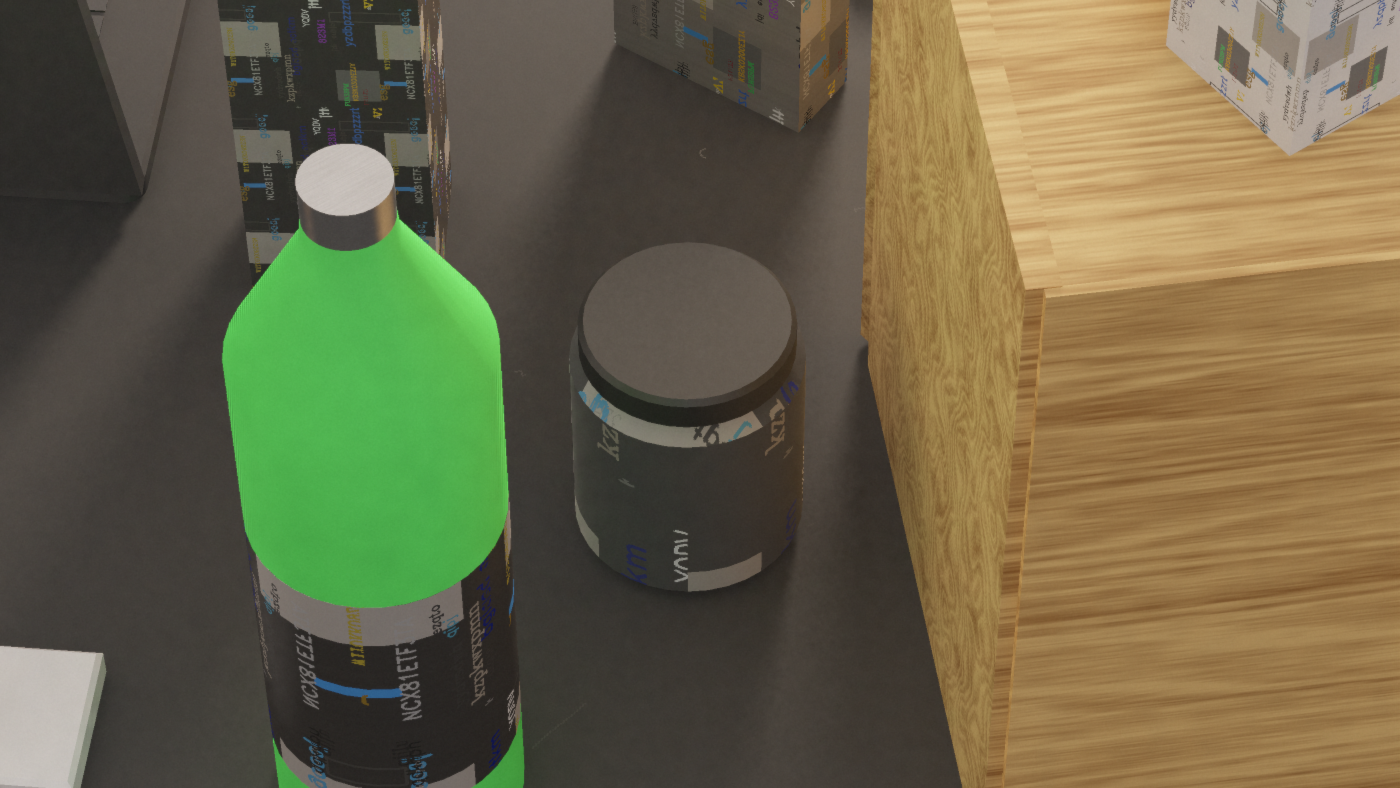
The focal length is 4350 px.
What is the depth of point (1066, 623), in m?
1.43
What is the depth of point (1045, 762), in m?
1.48
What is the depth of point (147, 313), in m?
1.70
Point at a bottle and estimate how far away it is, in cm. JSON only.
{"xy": [375, 498], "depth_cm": 136.8}
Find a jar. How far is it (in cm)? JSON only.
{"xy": [688, 416], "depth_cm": 153.2}
